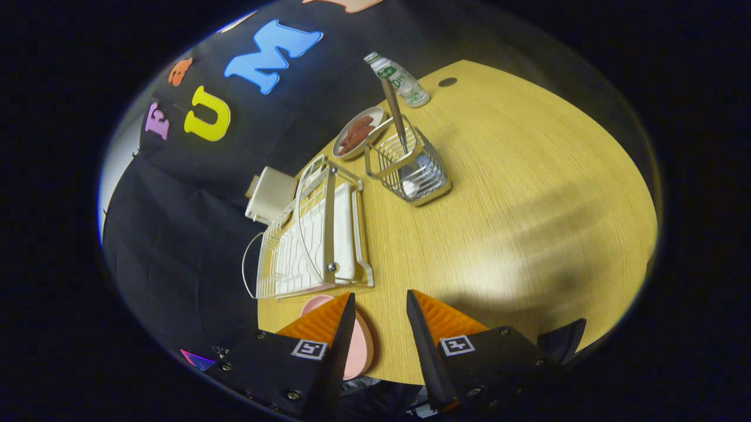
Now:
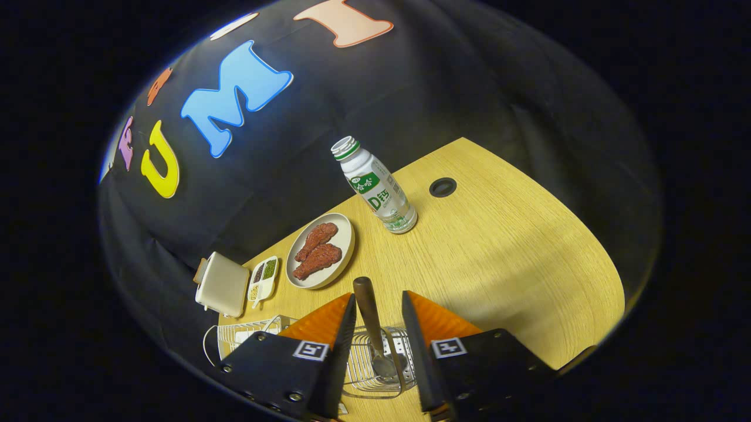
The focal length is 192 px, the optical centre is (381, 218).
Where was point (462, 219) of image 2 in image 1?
[459, 93]
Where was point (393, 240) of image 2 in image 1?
[414, 111]
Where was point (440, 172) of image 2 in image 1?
[447, 76]
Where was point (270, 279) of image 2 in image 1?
[317, 171]
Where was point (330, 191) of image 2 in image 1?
[365, 102]
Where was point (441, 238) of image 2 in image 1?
[445, 103]
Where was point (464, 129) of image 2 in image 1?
[464, 54]
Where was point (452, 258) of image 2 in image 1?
[453, 109]
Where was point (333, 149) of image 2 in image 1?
[365, 57]
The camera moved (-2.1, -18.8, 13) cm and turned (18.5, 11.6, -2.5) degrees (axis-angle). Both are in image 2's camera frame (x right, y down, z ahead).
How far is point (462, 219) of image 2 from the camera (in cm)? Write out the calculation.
Same point in image 1: (459, 93)
Lens distortion: too large to triangulate
Estimated depth ~ 28.0 cm
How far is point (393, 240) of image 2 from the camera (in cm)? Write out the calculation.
Same point in image 1: (414, 111)
Lens distortion: too large to triangulate
Estimated depth ~ 33.0 cm
